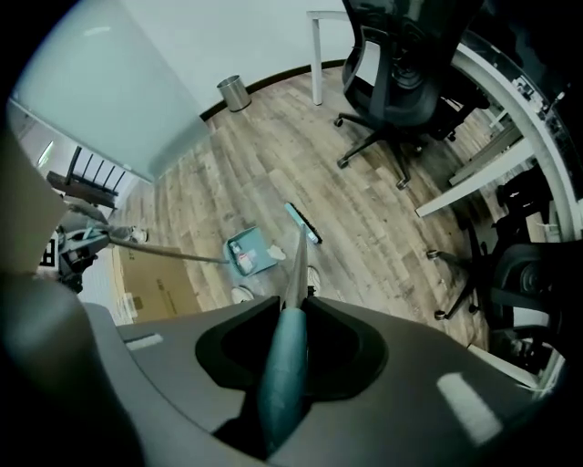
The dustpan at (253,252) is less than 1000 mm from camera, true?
yes
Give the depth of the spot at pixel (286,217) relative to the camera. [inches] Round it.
approx. 30 in
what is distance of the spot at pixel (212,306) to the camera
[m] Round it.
approx. 0.72 m
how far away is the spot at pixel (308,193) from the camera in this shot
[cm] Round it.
approx. 76 cm
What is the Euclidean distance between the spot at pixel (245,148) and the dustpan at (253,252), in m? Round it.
approx. 0.76 m
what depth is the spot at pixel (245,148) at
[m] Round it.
approx. 0.90 m
